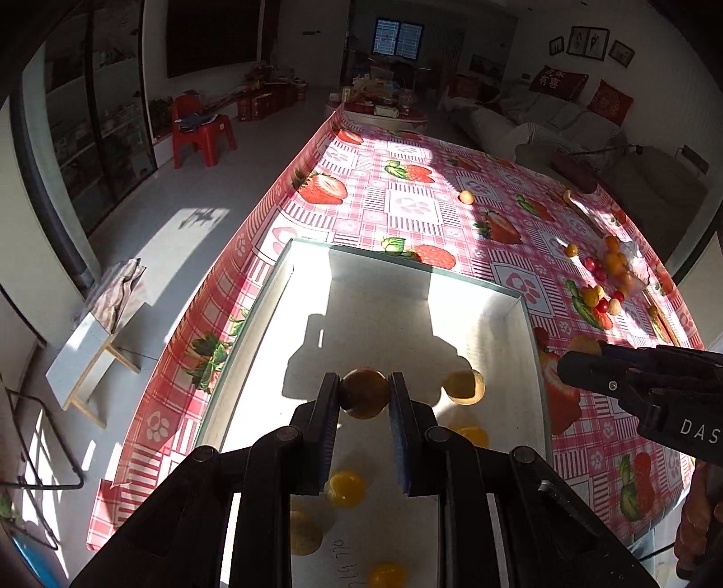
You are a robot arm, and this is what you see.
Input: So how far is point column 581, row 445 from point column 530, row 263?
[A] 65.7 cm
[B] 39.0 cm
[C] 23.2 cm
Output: [C] 23.2 cm
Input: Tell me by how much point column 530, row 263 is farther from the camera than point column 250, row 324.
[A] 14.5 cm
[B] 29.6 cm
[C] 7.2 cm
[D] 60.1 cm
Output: [A] 14.5 cm
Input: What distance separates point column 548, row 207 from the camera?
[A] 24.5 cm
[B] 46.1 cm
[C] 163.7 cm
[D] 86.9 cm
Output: [B] 46.1 cm
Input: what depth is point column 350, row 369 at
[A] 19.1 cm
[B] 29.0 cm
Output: [A] 19.1 cm
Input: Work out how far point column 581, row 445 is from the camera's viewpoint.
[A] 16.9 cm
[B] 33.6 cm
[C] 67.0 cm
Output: [A] 16.9 cm
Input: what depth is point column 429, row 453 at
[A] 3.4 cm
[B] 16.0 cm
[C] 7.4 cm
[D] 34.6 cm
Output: [C] 7.4 cm
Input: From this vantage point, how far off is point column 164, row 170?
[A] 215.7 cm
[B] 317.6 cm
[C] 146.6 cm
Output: [C] 146.6 cm
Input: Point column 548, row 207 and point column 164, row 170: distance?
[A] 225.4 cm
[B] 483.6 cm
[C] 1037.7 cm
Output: [A] 225.4 cm
